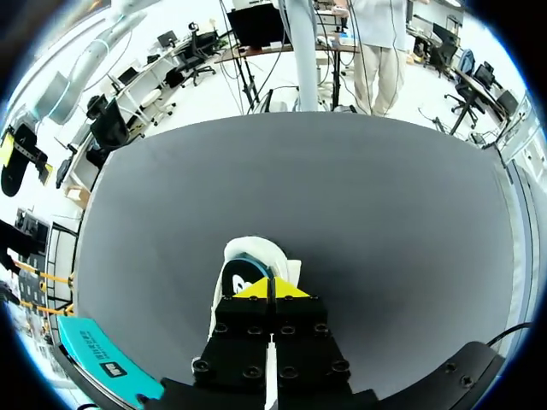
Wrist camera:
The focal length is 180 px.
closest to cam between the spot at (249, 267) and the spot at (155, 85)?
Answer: the spot at (249, 267)
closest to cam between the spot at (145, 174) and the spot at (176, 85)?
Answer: the spot at (145, 174)
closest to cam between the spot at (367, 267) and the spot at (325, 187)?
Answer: the spot at (367, 267)
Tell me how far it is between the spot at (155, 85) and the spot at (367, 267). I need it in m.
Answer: 4.263 meters
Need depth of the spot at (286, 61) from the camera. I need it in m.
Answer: 2.004 meters
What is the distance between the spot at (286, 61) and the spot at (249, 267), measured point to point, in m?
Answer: 2.923 meters
